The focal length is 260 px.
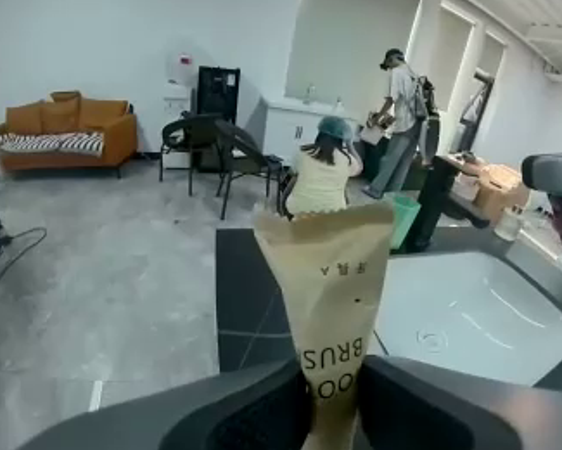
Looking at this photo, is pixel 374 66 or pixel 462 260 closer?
pixel 462 260

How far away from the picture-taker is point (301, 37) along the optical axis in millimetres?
2576

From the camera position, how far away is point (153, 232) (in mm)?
1709

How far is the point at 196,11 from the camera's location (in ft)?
7.186

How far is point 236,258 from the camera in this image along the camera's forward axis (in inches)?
15.38

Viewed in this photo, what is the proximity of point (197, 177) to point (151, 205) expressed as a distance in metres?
0.665

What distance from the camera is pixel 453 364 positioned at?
0.254 meters

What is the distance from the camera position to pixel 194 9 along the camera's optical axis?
85.71 inches

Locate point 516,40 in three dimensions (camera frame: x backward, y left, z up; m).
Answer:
(-2.633, -3.613, 3.071)

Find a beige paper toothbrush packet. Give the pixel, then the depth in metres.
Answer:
(332, 300), 0.086 metres

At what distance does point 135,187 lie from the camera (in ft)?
7.300

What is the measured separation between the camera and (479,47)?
106.68 inches

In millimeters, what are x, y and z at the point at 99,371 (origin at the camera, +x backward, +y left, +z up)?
(-896, 753, -574)

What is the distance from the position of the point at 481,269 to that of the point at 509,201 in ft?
9.955

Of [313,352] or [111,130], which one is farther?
[111,130]

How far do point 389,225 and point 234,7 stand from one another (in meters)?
3.132

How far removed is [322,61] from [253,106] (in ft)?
3.180

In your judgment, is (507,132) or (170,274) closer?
(170,274)
